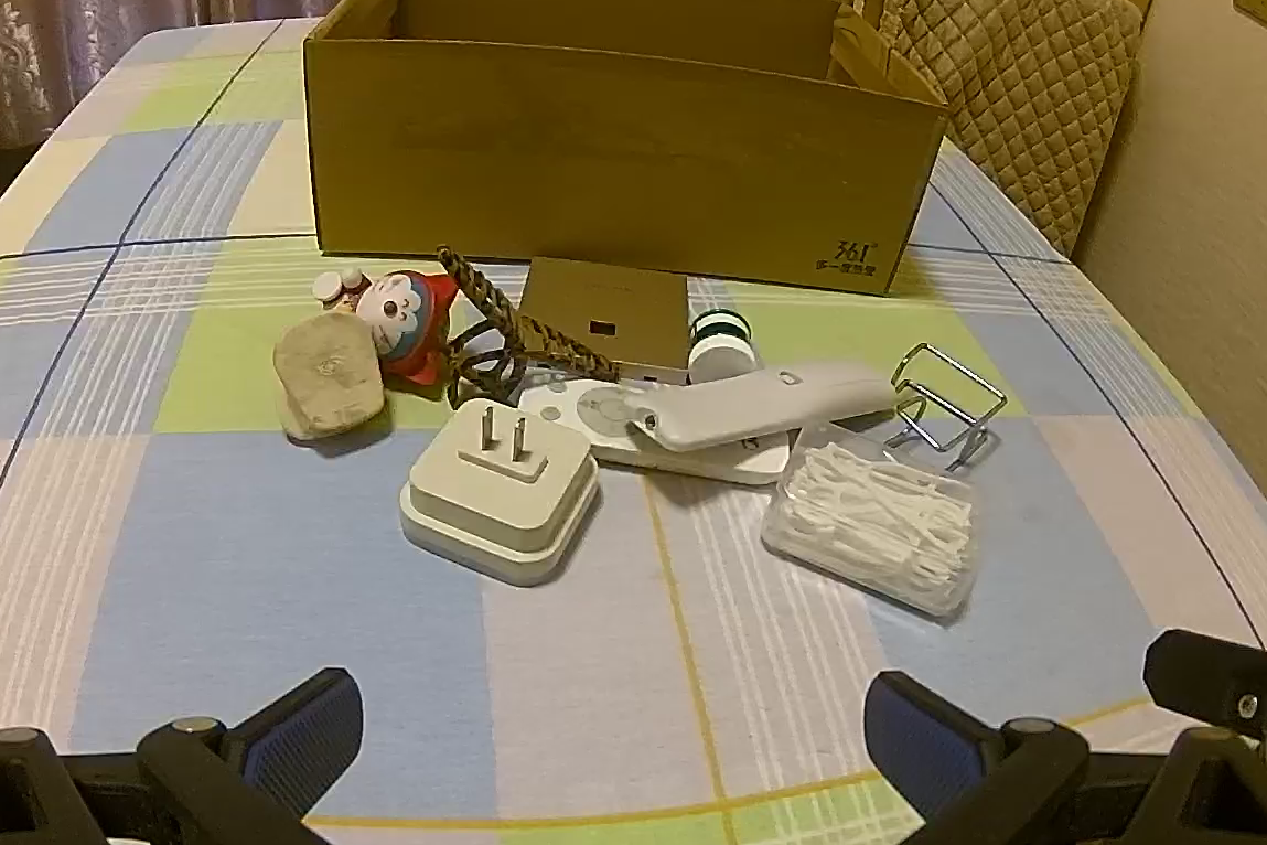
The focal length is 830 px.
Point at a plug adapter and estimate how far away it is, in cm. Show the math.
Position in the image: (503, 488)
Endpoints: (420, 456), (582, 523)
Apparent size = √((582 − 420)² + (523 − 456)²) = 175 px
Physical size ≈ 6.5 cm
Distance from the camera = focal length × physical size ÷ apparent size = 830 × 6.5 ÷ 175 = 30.8 cm
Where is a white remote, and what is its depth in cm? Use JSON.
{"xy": [779, 397], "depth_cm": 34.9}
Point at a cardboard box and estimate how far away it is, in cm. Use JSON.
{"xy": [522, 109], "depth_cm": 37.7}
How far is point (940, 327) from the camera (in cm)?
46.2
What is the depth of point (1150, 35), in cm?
85.2
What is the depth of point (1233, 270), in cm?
80.4
